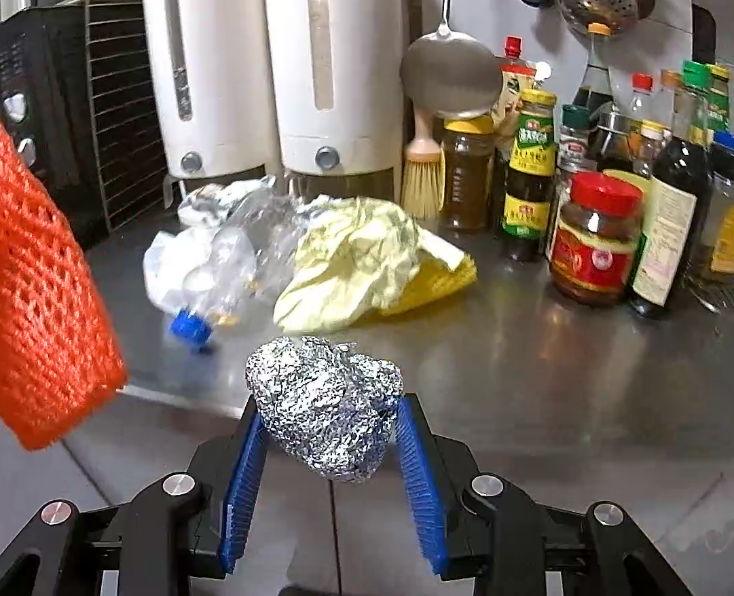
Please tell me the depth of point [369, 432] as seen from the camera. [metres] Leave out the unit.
0.105
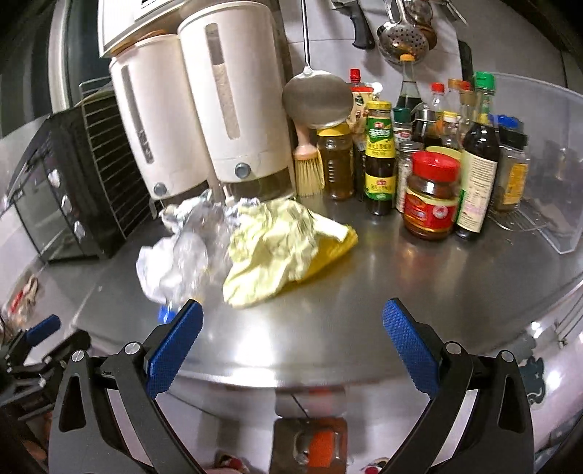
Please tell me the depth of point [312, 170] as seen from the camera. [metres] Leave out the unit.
0.412
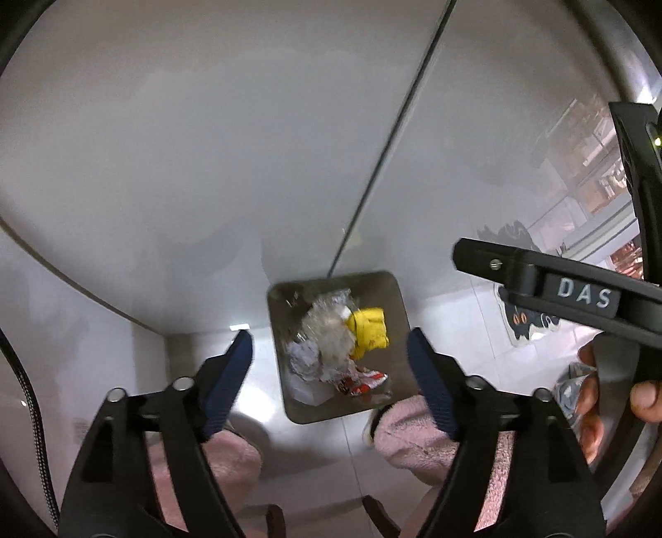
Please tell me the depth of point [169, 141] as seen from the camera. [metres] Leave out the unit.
0.115
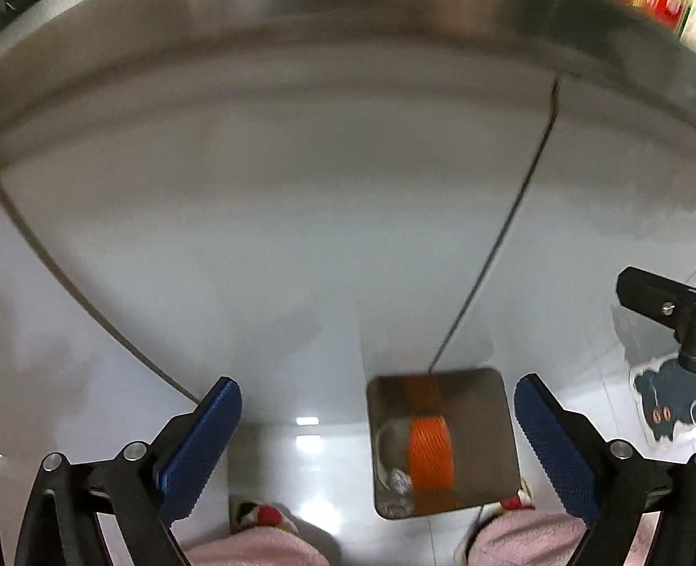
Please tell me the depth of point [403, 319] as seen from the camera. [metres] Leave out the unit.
0.323
